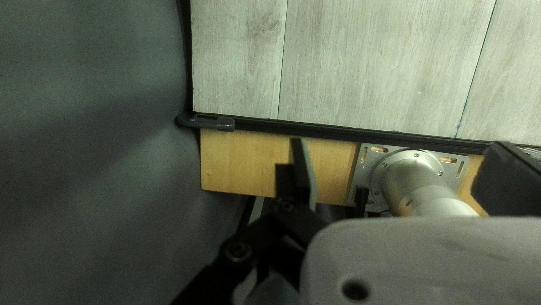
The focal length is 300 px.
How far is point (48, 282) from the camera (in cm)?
27.5
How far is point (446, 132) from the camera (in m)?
0.518
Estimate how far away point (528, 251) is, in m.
0.072
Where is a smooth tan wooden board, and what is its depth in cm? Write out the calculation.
Pixel: (237, 26)
Endpoints: (192, 59), (281, 59)
Apparent span = 281 - 192 = 89 px
True span ~ 15.3 cm
Distance = focal length * true span / apparent span = 300 * 15.3 / 89 = 51.6 cm
